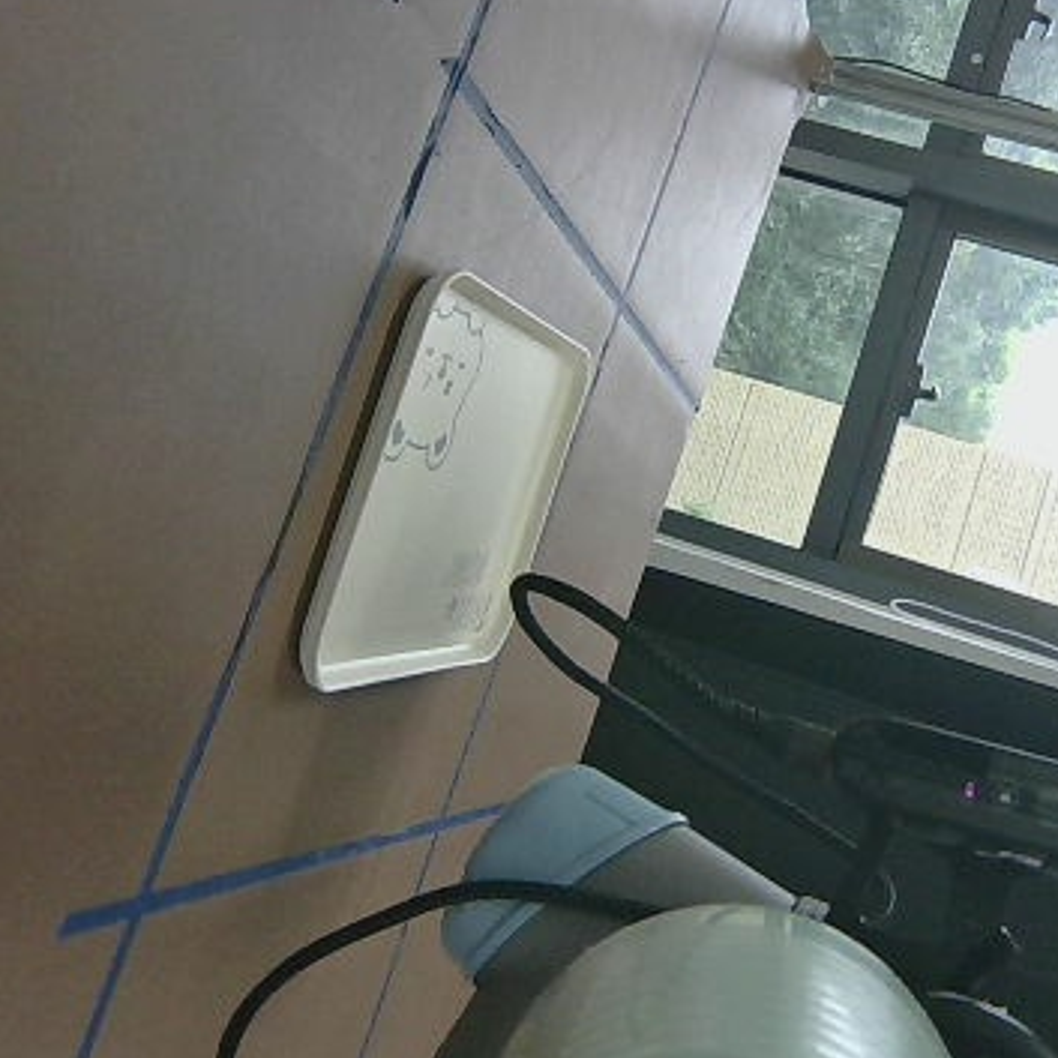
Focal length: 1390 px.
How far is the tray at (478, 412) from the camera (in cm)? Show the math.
Physical size: about 22.7 cm
Edges: (388, 680), (512, 304)
Size in the image = sqrt((512 - 388)^2 + (680 - 304)^2) = 396 px
Depth = focal length * physical size / size in the image = 1390 * 22.7 / 396 = 79.7 cm
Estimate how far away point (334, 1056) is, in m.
0.896
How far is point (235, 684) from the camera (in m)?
0.628
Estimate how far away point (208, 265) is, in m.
0.511
